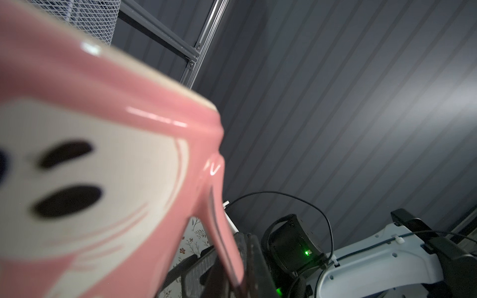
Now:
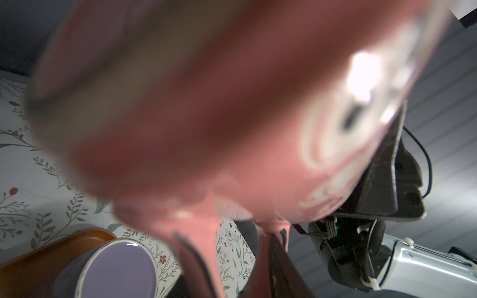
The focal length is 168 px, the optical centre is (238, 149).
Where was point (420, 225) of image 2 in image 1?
[406, 160]
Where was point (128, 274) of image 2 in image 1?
out of view
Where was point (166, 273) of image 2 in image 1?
out of view
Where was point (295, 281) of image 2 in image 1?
on the gripper
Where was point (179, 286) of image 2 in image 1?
on the gripper
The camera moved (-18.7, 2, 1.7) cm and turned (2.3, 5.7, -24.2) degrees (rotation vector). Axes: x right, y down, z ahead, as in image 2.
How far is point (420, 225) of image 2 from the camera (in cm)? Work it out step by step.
Same point in image 1: (406, 160)
Lens distortion: small
With the camera's turn undone = (406, 160) rotated by (-2.3, -5.7, 24.2) degrees = (359, 225)
Disparity in x = 359 − 420 = -61 px
Pixels from centre = 359 − 238 = 121 px
Depth = (focal length × move right − pixels from centre × move ahead) ÷ disparity = (168 × (-18.7) − 121 × 1.7) ÷ (-61) = (-3141.6 − 205.7) ÷ (-61) = -3347.3 ÷ (-61) = 54.9 cm
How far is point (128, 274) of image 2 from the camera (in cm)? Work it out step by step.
Same point in image 1: out of view, so can't triangulate
Estimated depth ≈ 15.6 cm
